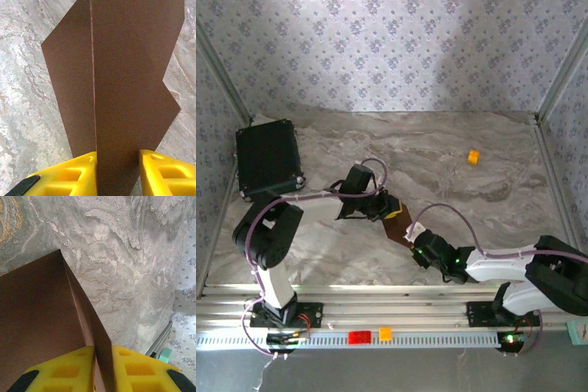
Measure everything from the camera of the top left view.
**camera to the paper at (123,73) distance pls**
About 0.074 m

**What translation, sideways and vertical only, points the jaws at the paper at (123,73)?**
Right: 0.001 m and up: 0.051 m

